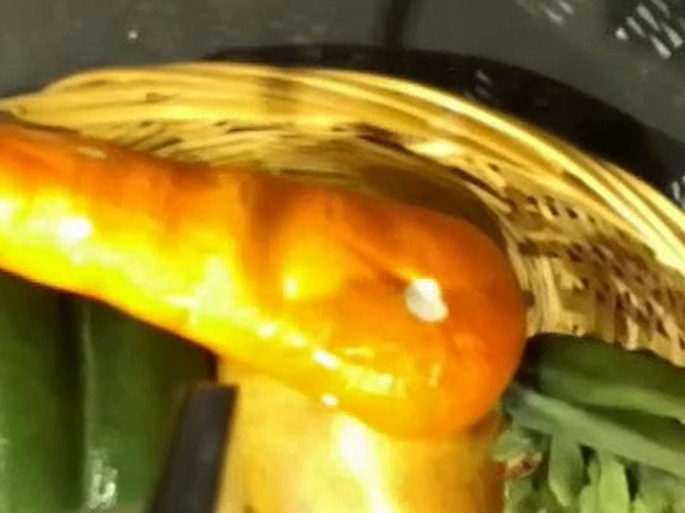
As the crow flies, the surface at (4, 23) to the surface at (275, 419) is 0.110 m.
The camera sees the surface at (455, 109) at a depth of 0.215 m.
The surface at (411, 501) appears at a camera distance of 0.242 m.
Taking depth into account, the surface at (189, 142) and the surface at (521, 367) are 0.073 m apart.
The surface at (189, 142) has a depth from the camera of 0.228 m.
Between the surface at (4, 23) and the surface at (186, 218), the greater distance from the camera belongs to the surface at (4, 23).
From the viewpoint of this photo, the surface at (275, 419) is 0.260 m away.
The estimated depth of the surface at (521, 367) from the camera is 0.235 m.
